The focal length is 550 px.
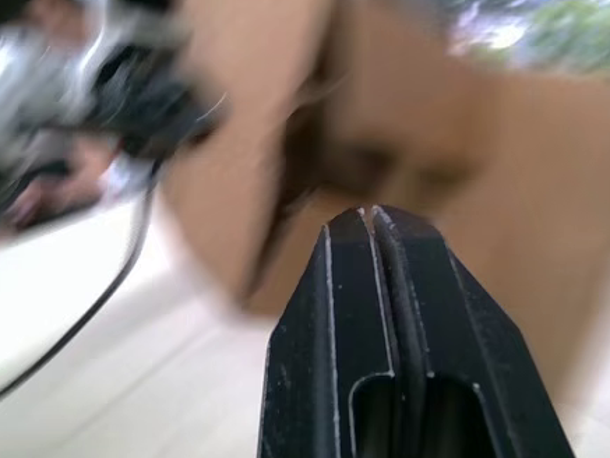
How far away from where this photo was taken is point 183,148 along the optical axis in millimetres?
256

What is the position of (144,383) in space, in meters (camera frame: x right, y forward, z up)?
(-0.121, 0.427, -0.116)

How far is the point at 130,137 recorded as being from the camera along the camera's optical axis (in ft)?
0.889

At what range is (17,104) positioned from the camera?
0.934 feet

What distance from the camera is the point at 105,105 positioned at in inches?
10.69

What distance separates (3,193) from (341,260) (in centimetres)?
30.3

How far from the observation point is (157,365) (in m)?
0.441

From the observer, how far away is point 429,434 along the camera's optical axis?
0.206 feet

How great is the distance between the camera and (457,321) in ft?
0.213

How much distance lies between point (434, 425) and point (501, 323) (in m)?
0.015

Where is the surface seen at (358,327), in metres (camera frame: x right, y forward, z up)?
(0.006, 0.064, -0.011)

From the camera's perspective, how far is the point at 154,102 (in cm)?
26.0

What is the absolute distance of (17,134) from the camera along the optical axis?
0.970ft

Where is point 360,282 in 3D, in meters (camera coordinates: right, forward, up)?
(0.007, 0.070, -0.007)
